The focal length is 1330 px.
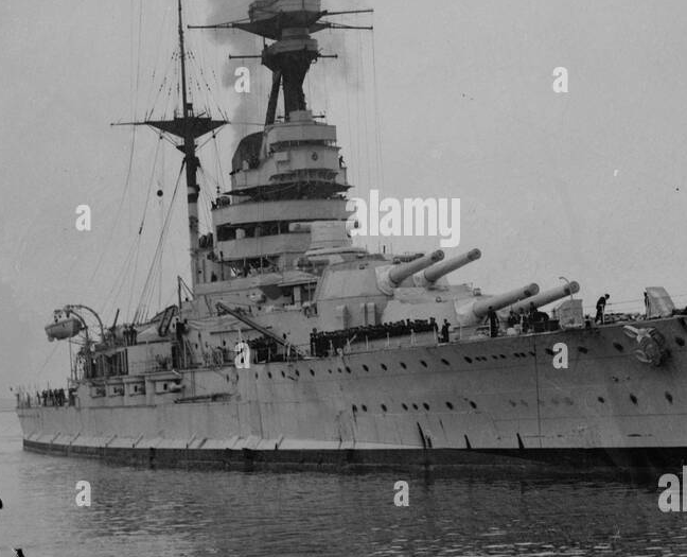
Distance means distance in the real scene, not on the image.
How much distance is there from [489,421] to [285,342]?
971 centimetres

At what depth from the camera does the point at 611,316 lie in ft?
95.7

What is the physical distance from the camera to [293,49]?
47.6 meters

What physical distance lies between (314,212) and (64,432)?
2140 centimetres

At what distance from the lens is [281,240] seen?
149ft

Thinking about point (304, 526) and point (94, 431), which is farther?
point (94, 431)

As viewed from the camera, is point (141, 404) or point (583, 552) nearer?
point (583, 552)

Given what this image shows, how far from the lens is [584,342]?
93.8ft

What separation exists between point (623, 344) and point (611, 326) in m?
0.51

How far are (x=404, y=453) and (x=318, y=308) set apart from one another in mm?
6837

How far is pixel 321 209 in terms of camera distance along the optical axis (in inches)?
1795

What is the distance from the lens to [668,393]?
91.5 ft

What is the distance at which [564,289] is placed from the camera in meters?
32.3

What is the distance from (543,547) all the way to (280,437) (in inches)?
778

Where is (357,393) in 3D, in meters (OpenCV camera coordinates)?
(0.38, 3.04, 35.45)

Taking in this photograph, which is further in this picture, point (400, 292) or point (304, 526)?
point (400, 292)

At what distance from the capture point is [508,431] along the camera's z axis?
102 ft

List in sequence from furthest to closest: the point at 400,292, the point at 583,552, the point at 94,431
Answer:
the point at 94,431 → the point at 400,292 → the point at 583,552

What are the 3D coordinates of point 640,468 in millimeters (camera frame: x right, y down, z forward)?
(6447, 4116, 28663)

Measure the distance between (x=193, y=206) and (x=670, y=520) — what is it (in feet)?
106

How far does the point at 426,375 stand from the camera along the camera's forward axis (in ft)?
107

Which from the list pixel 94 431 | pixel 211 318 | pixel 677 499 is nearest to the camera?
pixel 677 499

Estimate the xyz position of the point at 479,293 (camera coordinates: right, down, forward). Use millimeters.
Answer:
(4056, 442, 39519)
